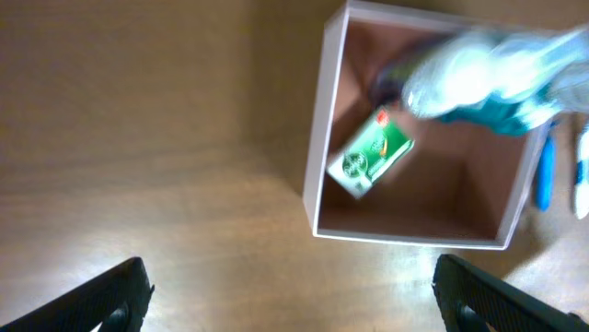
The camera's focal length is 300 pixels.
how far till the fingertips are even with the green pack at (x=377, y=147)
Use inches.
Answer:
8.8 in
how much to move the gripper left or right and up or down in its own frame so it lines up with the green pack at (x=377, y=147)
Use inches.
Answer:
right: 3.4 in; down: 1.9 in
